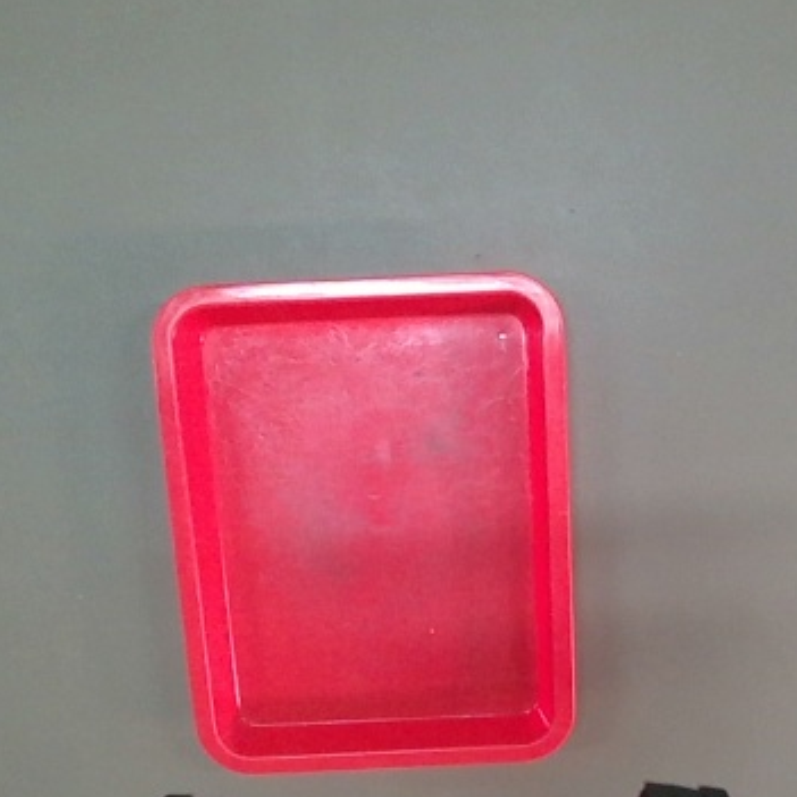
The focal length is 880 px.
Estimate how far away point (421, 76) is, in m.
0.56
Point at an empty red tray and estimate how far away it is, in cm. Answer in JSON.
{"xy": [364, 289], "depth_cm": 55.9}
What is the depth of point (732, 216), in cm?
57.9
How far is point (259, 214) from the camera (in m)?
0.57
